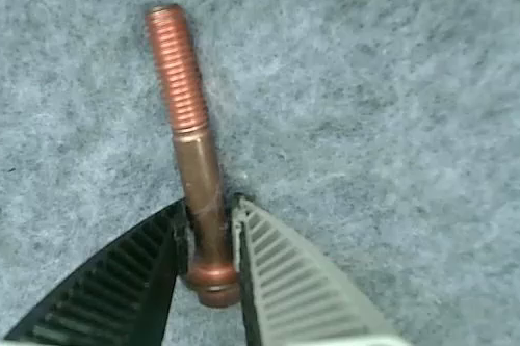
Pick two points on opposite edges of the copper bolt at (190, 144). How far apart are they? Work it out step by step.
Real span ≈ 7.6 cm
Endpoints: (168, 5), (216, 306)
Span in pixels = √((216 − 168)² + (306 − 5)²) = 305 px
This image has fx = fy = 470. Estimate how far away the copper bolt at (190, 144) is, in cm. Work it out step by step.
Distance = focal length × real span ÷ span in pixels = 470 × 7.6 ÷ 305 = 11.7 cm
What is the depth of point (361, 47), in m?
0.106
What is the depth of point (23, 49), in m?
0.113
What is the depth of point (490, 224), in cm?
12.0
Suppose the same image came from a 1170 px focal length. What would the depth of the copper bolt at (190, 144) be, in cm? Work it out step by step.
Distance = focal length × real span ÷ span in pixels = 1170 × 7.6 ÷ 305 = 29.2 cm
